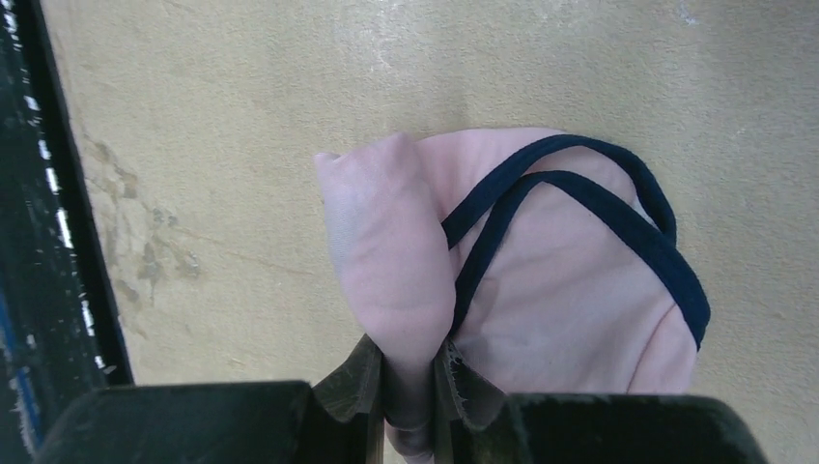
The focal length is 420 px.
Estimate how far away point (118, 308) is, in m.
0.20
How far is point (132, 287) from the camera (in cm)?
19.7
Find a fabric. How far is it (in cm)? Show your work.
Position in the image: (501, 227)
Endpoints: (354, 313), (674, 225)
Apparent span = √((674 - 354)² + (313 - 225)²) = 332 px
Real span ≈ 9.6 cm
Distance from the camera = focal length × real span / apparent span = 420 × 9.6 / 332 = 12.1 cm
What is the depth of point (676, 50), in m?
0.11
